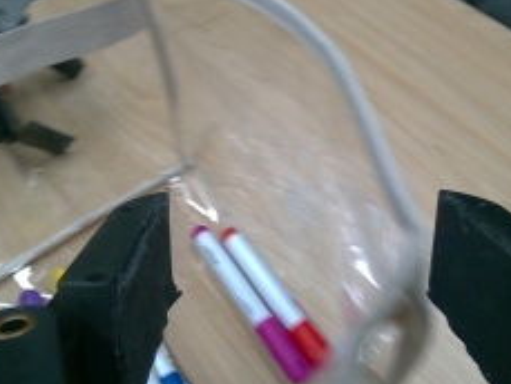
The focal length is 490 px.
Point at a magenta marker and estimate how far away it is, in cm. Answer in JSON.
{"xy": [266, 324], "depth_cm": 32.0}
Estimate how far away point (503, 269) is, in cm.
7.9
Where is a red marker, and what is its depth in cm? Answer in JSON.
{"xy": [309, 340], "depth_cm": 31.3}
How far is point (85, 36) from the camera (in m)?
0.28
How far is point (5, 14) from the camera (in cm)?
33.9
